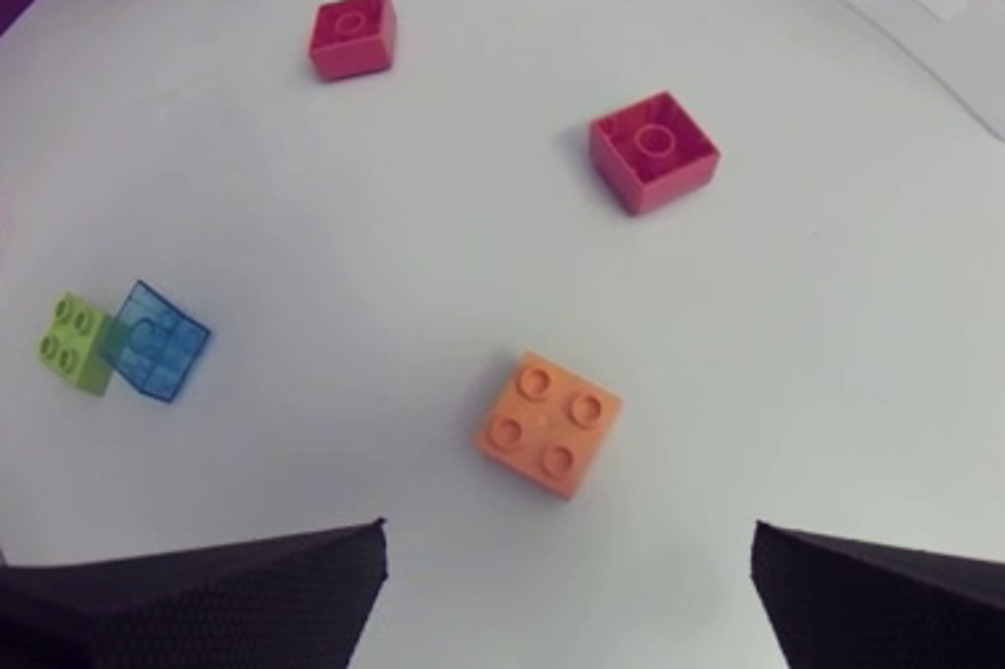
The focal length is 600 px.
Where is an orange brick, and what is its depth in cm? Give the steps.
Pixel: (543, 429)
Edge pixels: (499, 397), (596, 450)
Span in pixels = sqrt((596 - 499)^2 + (450 - 397)^2) = 111 px
Real span ≈ 3.1 cm
Depth = focal length * real span / span in pixels = 600 * 3.1 / 111 = 16.8 cm
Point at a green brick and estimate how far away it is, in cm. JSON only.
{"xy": [80, 323], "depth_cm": 17.5}
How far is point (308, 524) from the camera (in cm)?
17.8
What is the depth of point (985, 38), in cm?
23.4
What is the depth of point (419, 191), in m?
0.205
